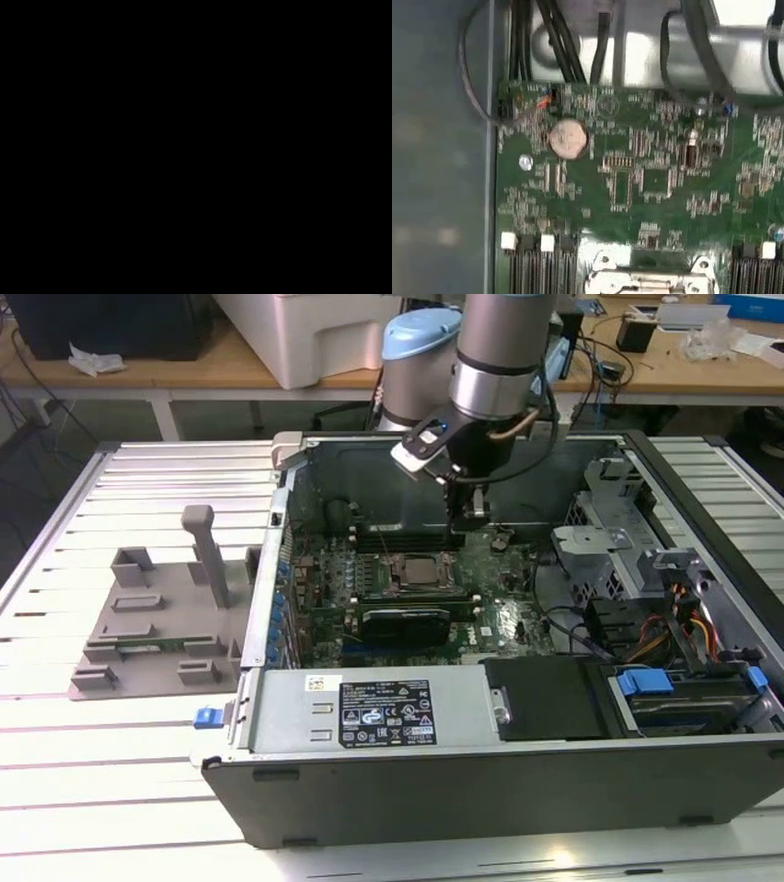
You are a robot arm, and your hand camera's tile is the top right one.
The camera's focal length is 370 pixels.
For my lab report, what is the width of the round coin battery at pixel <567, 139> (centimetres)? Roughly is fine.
About 2 centimetres
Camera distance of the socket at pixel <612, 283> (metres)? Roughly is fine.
About 0.20 metres
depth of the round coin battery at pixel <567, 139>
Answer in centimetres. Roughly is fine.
About 20 centimetres
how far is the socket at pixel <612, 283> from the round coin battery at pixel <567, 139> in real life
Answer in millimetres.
About 83 millimetres
